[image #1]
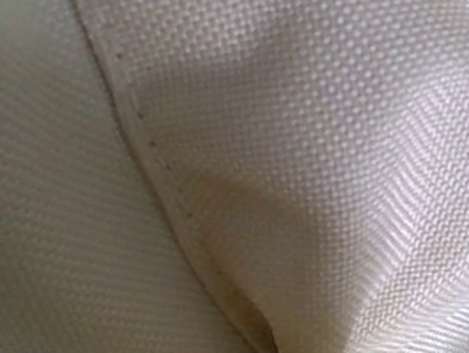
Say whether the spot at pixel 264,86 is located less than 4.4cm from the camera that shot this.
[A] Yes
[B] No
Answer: B
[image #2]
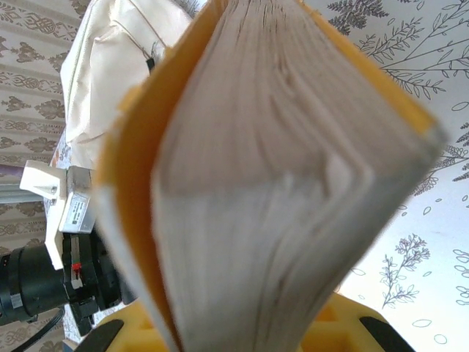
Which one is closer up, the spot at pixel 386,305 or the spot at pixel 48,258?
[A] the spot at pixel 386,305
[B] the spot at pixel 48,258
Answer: A
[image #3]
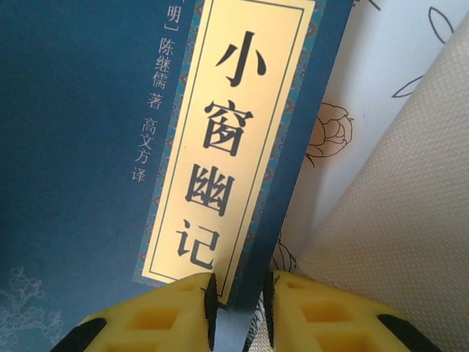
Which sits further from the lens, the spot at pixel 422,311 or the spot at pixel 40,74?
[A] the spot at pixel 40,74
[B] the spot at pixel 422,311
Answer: A
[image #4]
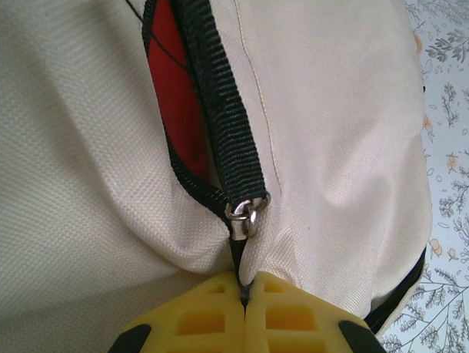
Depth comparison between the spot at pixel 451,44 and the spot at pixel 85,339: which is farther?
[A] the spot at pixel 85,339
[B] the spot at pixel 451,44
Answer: B
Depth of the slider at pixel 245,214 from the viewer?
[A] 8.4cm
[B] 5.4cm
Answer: A
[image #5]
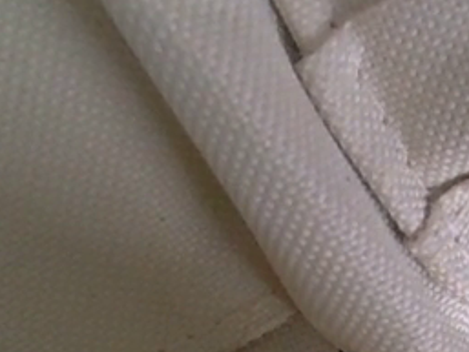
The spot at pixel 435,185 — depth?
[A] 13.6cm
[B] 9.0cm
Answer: B
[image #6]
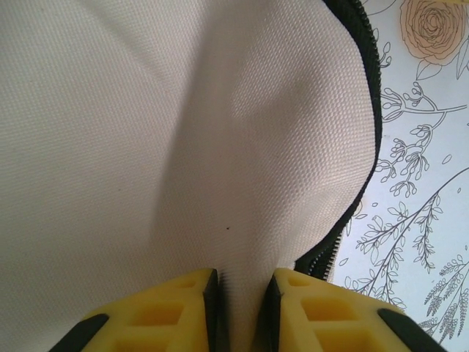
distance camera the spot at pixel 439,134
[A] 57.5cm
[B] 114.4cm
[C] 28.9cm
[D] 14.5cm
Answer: D
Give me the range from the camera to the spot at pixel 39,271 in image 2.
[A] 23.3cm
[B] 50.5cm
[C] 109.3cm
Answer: A
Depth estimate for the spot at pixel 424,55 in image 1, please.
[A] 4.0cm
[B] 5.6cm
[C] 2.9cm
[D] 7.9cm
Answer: D
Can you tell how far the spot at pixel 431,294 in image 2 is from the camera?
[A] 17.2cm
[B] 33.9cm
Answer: A
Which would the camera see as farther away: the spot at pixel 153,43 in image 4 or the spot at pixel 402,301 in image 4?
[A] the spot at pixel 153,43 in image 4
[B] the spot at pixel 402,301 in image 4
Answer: B
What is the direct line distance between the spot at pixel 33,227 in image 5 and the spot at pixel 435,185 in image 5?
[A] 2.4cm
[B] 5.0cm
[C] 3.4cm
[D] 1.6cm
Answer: B
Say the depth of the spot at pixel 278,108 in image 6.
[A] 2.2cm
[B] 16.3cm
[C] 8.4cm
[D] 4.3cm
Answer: C
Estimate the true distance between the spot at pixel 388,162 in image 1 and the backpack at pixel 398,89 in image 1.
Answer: 0.9cm
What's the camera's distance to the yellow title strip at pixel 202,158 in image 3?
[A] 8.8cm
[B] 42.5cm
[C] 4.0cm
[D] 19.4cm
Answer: A
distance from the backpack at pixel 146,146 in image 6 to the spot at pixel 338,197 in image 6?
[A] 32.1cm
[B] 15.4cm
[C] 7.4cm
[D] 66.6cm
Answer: C
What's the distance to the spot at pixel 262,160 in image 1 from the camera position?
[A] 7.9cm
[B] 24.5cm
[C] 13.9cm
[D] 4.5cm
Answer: A
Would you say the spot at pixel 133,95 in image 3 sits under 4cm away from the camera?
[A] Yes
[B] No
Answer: B
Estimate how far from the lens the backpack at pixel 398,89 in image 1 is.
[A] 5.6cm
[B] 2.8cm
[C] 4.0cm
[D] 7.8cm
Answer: D
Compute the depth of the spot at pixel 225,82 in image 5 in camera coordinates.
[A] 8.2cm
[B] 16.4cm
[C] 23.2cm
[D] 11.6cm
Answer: A
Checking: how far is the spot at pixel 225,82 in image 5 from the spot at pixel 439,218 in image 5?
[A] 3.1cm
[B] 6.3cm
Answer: A
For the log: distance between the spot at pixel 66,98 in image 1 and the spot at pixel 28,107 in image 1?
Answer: 0.4cm
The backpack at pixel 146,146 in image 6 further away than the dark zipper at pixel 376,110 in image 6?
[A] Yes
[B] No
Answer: A
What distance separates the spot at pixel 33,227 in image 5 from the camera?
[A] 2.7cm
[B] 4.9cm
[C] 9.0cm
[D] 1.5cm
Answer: C
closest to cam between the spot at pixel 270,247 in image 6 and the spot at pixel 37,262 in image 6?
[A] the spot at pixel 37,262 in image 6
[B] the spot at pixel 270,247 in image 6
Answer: B
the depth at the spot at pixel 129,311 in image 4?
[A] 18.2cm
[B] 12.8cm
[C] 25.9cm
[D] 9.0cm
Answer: D
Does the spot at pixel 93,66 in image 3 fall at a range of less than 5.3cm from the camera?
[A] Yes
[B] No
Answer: B
